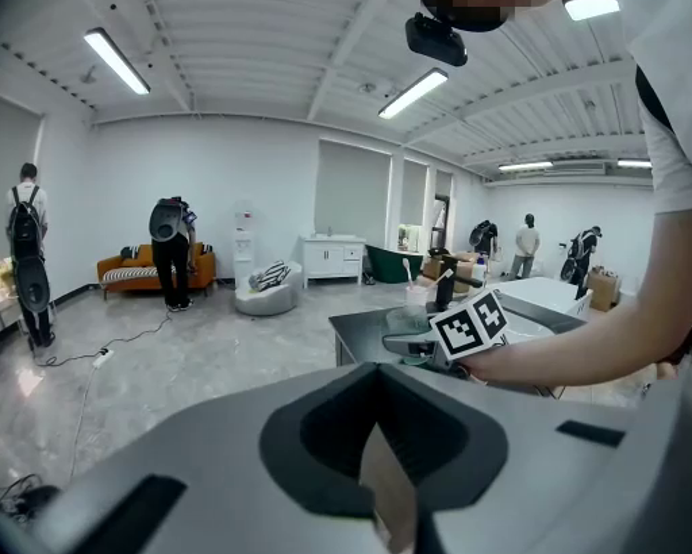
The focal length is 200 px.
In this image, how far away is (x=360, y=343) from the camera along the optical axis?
0.448 m

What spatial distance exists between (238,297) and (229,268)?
1210mm

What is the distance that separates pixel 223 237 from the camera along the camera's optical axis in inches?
117.96

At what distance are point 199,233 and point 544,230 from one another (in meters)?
6.963

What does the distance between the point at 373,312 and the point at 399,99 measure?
8.127ft

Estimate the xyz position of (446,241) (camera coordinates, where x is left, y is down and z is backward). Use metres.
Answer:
(-2.541, -0.912, -4.715)

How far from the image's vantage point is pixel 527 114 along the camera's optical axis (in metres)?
1.672

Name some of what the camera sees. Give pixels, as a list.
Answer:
- orange sofa [126, 273]

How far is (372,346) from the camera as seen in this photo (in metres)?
0.436

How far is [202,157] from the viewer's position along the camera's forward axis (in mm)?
2546

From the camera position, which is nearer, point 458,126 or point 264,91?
point 264,91

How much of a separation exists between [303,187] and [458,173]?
3762 mm

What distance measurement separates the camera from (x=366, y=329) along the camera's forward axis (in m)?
0.510

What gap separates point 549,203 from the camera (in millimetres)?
3182

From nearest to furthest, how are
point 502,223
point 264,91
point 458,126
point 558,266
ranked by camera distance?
point 264,91
point 458,126
point 558,266
point 502,223

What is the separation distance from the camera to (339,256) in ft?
10.497

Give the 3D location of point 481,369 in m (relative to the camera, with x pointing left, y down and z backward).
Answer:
(-0.184, 0.132, -0.231)

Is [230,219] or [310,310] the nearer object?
[310,310]
